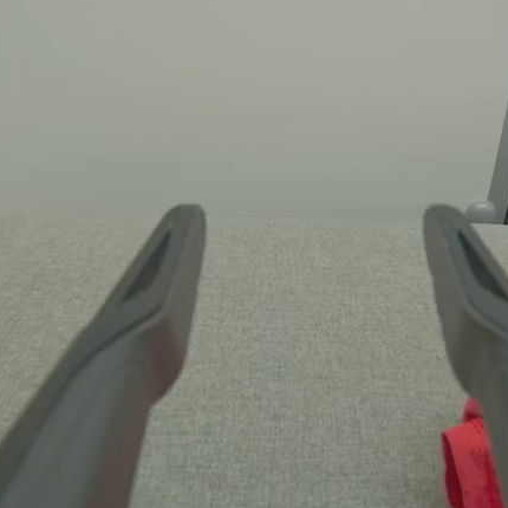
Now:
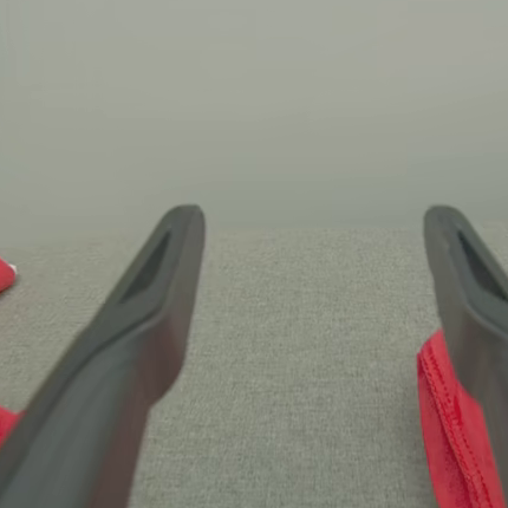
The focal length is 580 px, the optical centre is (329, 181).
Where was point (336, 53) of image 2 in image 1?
[269, 29]
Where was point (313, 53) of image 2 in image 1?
[245, 27]
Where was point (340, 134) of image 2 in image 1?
[269, 116]
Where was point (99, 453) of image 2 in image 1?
on the gripper
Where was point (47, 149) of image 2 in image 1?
out of view
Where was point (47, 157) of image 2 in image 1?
out of view
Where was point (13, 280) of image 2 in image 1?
out of view
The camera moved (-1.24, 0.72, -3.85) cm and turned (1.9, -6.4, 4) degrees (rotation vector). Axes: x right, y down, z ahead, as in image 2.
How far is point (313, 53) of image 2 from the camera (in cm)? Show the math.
Match in image 1: (245, 27)
Lens distortion: small
Corrected for the turn = (245, 27) rotated by (-1.9, 6.4, -4) degrees = (301, 53)
Disparity in x = 301 - 313 = -12 px
Pixels from centre = 301 - 329 = -28 px
Depth = (focal length * move right - pixels from centre * move ahead) / disparity = (580 * (-1.24) - (-28) * (-3.85)) / (-12) = (-719.2 - 107.8) / (-12) = -827 / (-12) = 68.9 cm
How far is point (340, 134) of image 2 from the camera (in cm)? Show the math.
Match in image 1: (269, 116)
Lens distortion: small
Corrected for the turn = (269, 116) rotated by (-1.9, 6.4, -4) degrees = (330, 138)
Disparity in x = 330 - 340 = -10 px
Pixels from centre = 330 - 329 = 1 px
Depth = (focal length * move right - pixels from centre * move ahead) / disparity = (580 * (-1.24) - 1 * (-3.85)) / (-10) = (-719.2 - (-3.85)) / (-10) = -715.35 / (-10) = 71.5 cm
